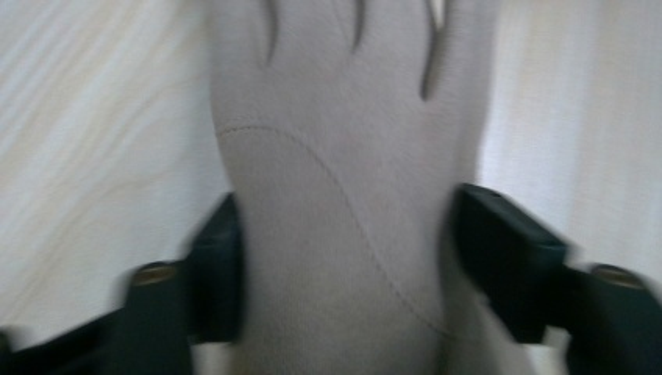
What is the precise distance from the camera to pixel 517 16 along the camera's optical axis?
14.2cm

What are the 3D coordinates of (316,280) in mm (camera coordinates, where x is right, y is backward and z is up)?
(-4, -88, -24)

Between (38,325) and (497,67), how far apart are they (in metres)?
0.178

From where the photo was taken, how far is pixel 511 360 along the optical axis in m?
0.087

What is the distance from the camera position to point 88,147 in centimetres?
11.3

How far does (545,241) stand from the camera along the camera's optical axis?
0.218 feet

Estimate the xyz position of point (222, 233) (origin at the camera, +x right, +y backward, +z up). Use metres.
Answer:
(-0.024, -0.074, -0.010)

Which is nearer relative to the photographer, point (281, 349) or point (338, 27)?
point (281, 349)

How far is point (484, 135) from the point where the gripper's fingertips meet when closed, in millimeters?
52

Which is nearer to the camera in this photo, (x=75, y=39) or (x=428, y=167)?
(x=428, y=167)

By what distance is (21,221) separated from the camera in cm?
10.4

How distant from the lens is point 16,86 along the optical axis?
0.116 meters

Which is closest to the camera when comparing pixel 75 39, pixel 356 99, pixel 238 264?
pixel 238 264

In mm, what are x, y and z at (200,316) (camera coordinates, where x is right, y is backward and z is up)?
(-27, -69, -26)

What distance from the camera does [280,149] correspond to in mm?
97

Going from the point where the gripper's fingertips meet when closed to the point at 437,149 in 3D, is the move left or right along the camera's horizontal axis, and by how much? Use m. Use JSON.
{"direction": "right", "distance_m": 0.022}

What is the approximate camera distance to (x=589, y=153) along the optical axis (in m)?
0.127

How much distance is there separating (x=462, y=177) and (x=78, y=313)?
120 mm

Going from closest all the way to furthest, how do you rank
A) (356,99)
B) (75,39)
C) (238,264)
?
(238,264) < (356,99) < (75,39)

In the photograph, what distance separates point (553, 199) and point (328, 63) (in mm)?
93

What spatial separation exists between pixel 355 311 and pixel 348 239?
18 millimetres

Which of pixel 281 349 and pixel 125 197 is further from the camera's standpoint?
pixel 125 197

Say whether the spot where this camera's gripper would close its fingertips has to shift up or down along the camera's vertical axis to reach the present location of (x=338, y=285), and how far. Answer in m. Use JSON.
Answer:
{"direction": "down", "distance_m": 0.018}

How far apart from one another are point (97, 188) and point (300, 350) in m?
0.083

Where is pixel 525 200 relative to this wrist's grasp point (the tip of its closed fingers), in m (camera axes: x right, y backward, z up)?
(0.059, -0.006, 0.003)

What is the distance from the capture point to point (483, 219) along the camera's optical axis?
83mm
